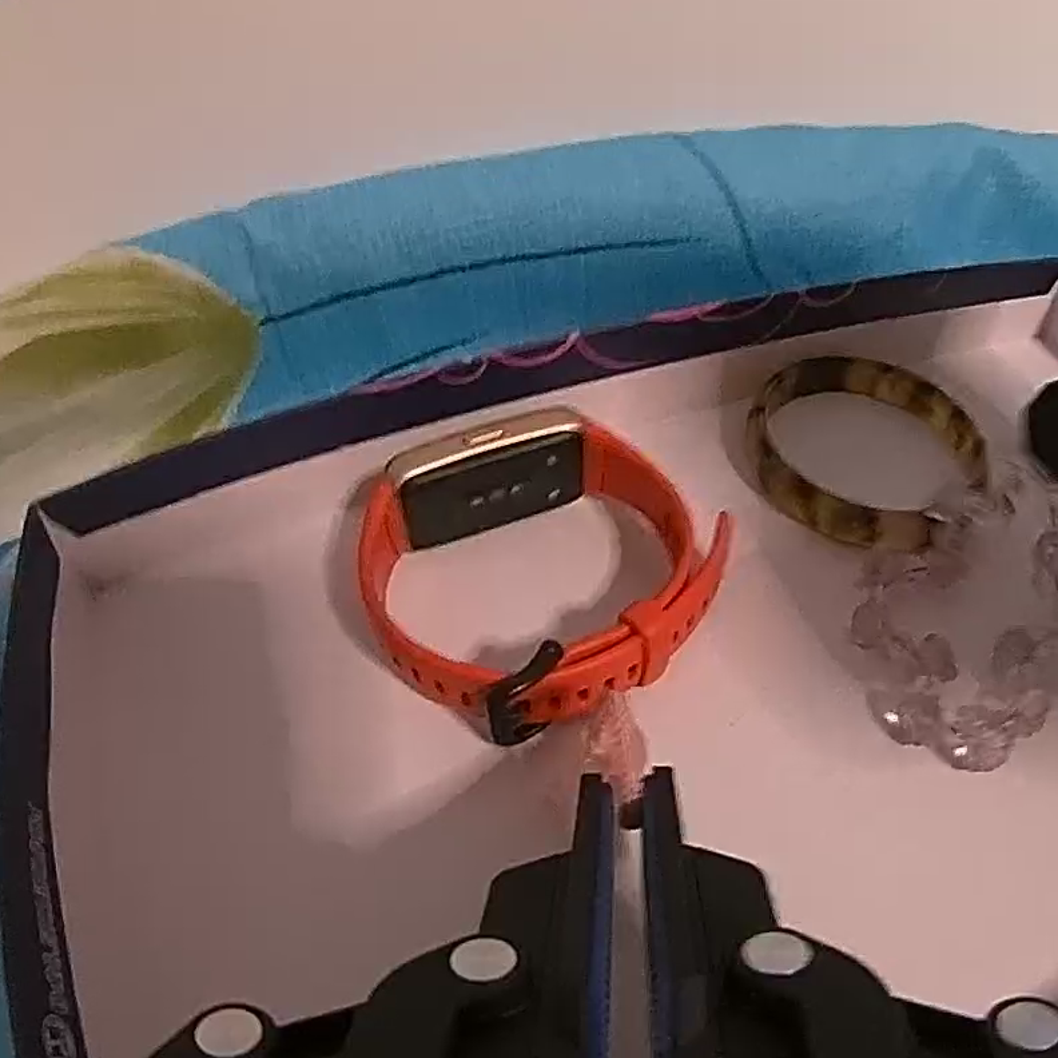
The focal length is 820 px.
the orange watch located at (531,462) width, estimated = 7 cm
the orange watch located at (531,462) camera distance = 17 cm
